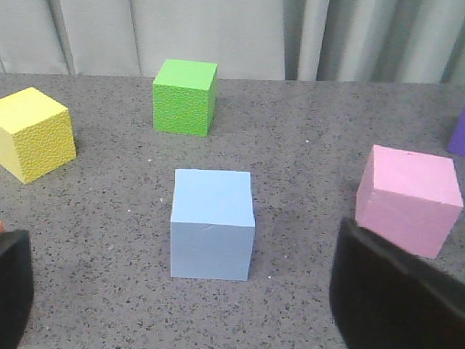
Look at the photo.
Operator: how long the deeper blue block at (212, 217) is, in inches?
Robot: 3.3 inches
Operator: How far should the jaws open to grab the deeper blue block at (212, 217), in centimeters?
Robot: 5.8 centimeters
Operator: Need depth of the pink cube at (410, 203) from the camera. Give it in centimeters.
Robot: 34.1 centimeters
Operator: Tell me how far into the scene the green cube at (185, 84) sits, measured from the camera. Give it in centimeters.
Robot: 47.1 centimeters
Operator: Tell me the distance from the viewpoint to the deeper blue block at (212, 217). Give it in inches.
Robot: 12.5 inches
